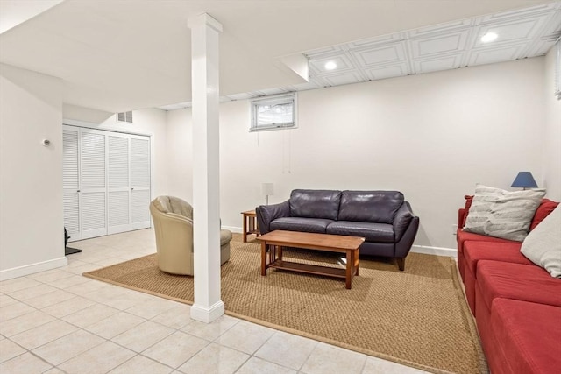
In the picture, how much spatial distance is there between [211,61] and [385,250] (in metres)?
3.00

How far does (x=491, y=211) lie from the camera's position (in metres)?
2.95

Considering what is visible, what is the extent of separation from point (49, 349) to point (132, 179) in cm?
472

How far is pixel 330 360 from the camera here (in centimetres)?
188

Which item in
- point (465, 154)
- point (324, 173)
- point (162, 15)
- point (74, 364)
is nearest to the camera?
point (74, 364)

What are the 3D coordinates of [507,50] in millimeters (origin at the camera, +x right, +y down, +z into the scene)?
(2820, -1702, 3611)

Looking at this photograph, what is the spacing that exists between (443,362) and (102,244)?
17.0ft

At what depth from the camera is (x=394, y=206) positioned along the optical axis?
4398mm

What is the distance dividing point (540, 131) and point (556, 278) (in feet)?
9.66

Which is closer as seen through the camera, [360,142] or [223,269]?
[223,269]

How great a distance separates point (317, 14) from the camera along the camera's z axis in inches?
90.2

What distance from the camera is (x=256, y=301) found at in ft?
8.94

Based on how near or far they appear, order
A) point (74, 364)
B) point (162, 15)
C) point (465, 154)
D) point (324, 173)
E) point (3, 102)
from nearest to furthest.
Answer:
point (74, 364)
point (162, 15)
point (3, 102)
point (465, 154)
point (324, 173)

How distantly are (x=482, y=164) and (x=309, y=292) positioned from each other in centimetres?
316

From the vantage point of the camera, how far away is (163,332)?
7.28 ft

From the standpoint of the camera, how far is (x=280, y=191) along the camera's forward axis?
18.5 feet

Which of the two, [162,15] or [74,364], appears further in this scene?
[162,15]

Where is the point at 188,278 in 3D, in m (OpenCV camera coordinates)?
(-1.07, 1.06, 3.36)

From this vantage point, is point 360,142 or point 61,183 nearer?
point 61,183

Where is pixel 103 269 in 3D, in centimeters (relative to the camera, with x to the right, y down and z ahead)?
(-222, 104, 365)

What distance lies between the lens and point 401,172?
463cm

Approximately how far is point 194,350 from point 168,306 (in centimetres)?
79

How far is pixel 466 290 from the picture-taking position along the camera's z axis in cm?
267
